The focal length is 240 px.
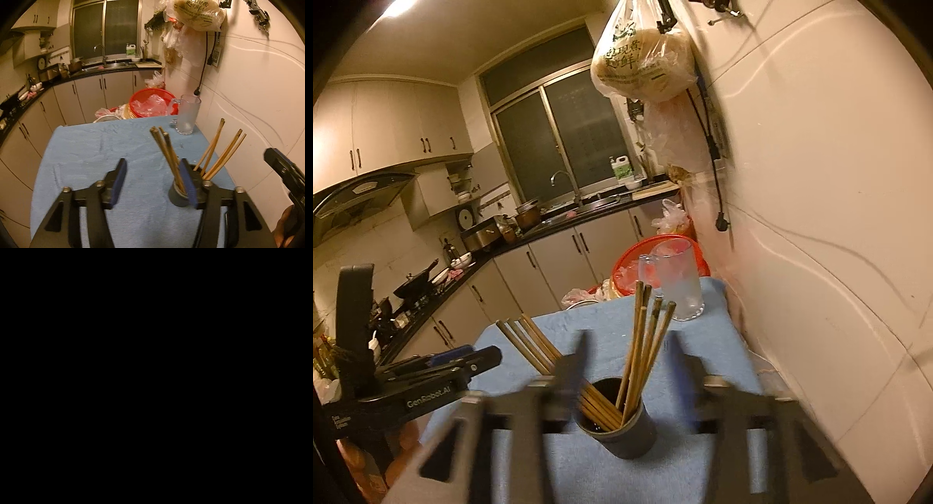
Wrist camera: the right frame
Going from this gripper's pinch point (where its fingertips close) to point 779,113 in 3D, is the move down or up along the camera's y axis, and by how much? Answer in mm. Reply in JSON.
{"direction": "up", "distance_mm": 241}

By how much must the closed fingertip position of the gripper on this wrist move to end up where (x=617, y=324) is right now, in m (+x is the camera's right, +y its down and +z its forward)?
(-0.022, 0.077, 0.390)

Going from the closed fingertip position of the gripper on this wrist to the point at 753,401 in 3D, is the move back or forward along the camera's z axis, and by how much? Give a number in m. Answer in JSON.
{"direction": "back", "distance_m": 0.063}

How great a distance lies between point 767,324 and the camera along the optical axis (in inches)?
18.95

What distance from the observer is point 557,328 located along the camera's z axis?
22.62 inches

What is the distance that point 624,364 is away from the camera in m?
0.412

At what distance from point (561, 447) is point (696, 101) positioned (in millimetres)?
751

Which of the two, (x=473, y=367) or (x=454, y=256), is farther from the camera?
(x=454, y=256)

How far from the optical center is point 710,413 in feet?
0.211

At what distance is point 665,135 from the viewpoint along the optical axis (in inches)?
21.42

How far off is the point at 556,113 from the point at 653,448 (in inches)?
88.05

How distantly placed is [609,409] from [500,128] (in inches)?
93.45

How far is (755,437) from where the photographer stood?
21.4 cm

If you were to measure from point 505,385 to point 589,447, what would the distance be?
259mm

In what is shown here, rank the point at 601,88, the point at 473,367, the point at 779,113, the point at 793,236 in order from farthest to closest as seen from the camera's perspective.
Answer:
the point at 601,88
the point at 793,236
the point at 779,113
the point at 473,367

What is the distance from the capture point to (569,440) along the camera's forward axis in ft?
0.954

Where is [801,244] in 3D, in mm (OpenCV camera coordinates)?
(254, -44, 276)

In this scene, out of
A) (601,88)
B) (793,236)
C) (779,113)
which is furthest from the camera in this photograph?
(601,88)

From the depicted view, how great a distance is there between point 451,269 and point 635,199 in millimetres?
1408

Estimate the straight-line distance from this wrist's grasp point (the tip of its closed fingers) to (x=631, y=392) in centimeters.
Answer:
11.2

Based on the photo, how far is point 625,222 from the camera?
4.772 feet

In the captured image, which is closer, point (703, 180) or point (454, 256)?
point (703, 180)

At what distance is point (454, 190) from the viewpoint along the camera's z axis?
5.371ft

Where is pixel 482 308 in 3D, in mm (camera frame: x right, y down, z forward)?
(-965, 230, 1385)

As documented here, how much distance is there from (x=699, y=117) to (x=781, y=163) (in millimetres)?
314

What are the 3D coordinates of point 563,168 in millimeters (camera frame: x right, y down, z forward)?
(-550, -914, 1888)

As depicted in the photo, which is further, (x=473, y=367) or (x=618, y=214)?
(x=618, y=214)
